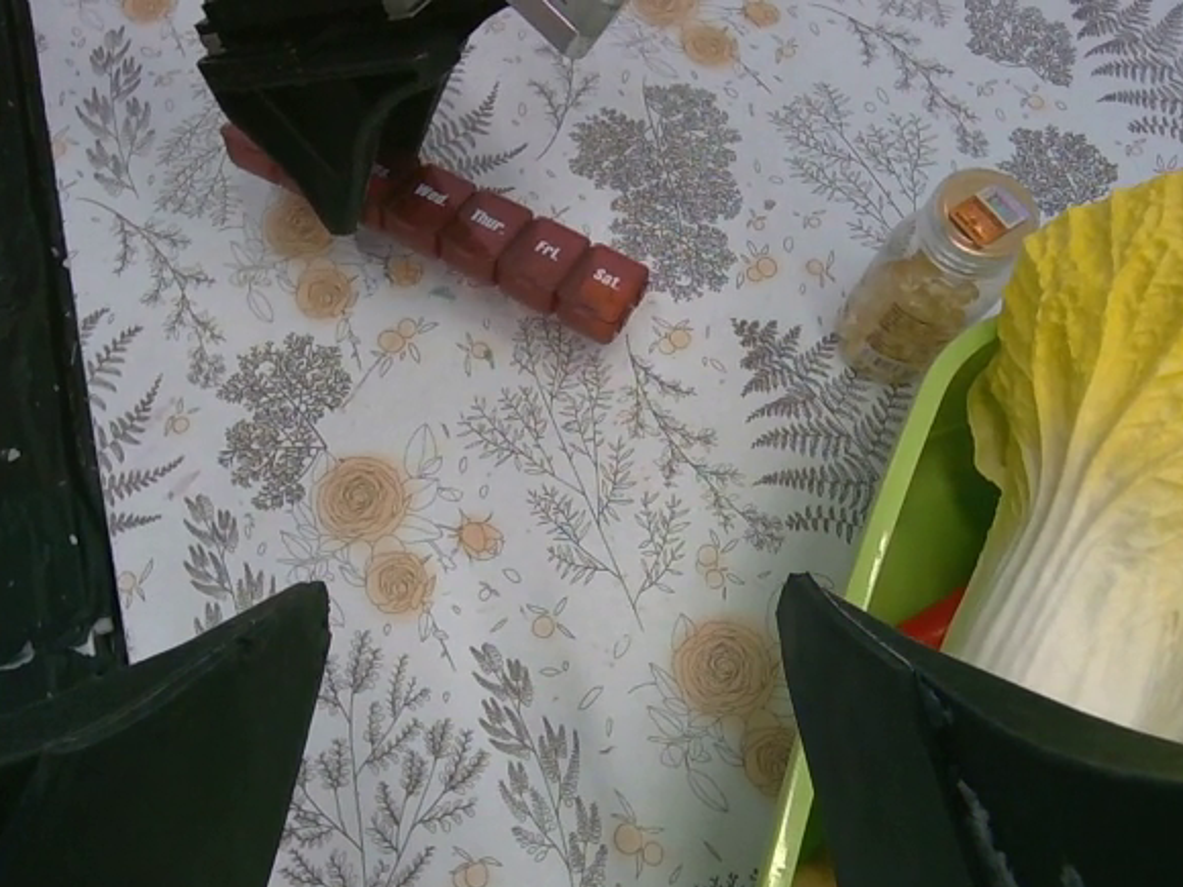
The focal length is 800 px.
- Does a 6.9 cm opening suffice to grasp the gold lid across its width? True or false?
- True
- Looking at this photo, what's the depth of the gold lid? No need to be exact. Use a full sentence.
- The distance from the camera to the gold lid is 29 cm.
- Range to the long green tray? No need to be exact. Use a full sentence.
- The distance from the camera to the long green tray is 34 cm.
